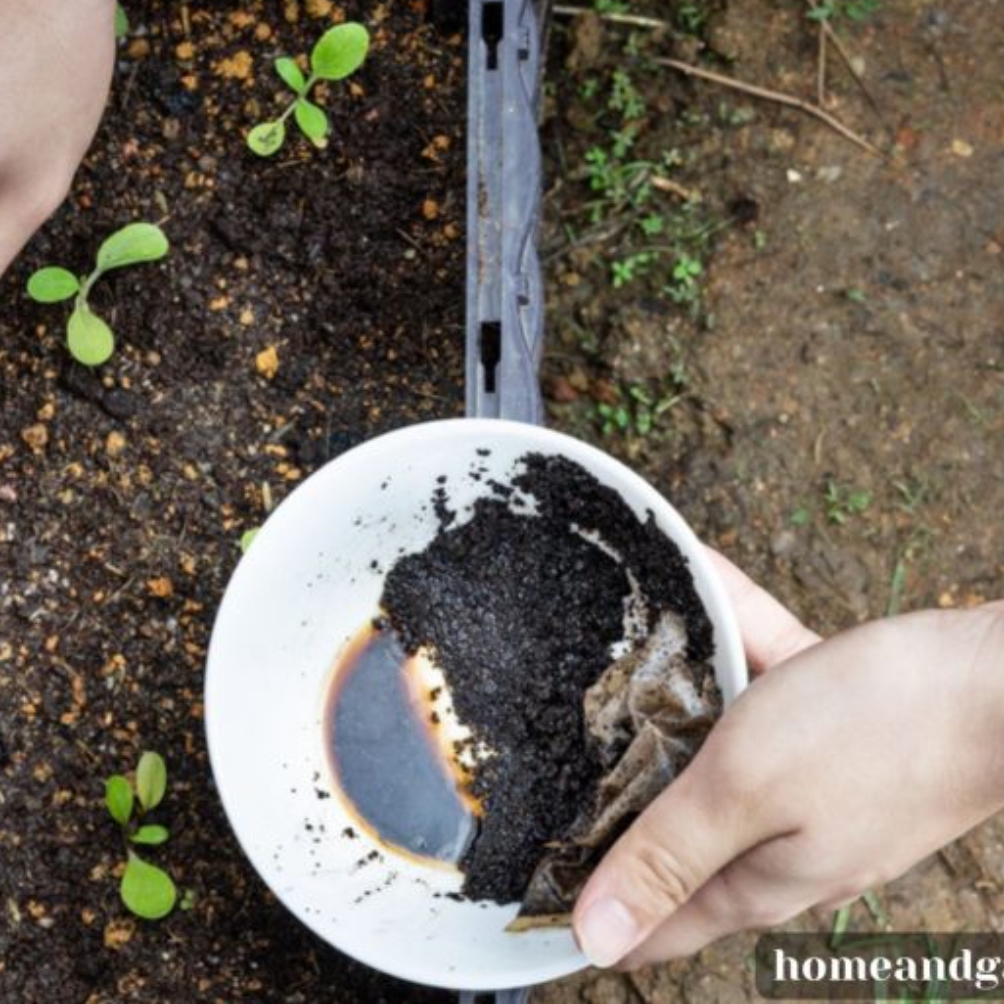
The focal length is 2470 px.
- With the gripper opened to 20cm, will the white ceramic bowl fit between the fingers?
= yes
